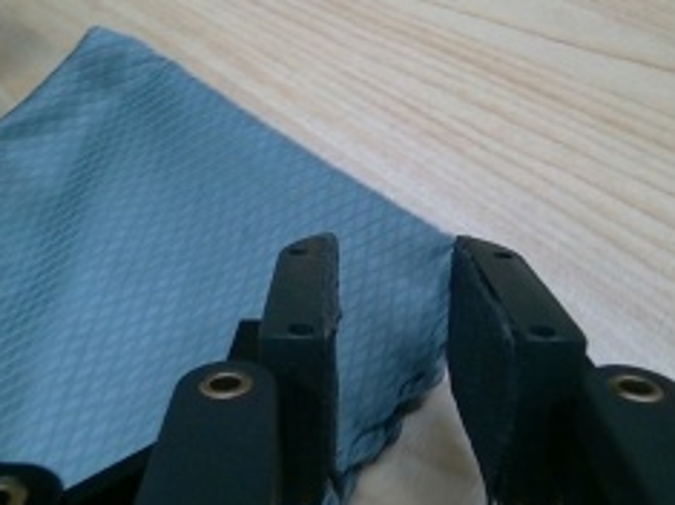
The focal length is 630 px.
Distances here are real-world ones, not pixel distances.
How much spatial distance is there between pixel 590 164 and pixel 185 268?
0.309 ft

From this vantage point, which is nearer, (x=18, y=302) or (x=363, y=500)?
(x=363, y=500)

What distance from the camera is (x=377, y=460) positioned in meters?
0.114

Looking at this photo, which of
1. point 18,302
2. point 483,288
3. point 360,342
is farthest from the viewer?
point 18,302

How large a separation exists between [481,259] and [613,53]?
10.3 cm

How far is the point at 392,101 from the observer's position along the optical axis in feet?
0.521

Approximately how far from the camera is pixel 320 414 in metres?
0.071

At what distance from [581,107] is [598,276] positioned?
0.048 meters

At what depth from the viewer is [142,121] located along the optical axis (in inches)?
6.13

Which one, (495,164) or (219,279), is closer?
(219,279)

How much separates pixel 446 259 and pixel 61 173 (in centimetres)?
9.2

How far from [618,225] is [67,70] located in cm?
14.0

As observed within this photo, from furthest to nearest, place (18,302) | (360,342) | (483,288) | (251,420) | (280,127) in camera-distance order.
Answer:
1. (280,127)
2. (18,302)
3. (360,342)
4. (483,288)
5. (251,420)

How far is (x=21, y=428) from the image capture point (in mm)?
104

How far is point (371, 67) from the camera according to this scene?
6.52 inches

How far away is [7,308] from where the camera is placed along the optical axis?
0.439ft

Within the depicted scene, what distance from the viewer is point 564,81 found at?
15.8cm

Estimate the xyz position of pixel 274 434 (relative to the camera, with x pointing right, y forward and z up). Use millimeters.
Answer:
(-6, 60, -18)

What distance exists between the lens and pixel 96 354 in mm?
112

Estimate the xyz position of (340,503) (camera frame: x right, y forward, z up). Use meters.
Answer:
(0.001, 0.111, -0.045)

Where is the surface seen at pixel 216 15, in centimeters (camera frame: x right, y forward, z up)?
(-3.4, 18.0, 6.8)

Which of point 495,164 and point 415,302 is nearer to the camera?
point 415,302

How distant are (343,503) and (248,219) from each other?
0.059m
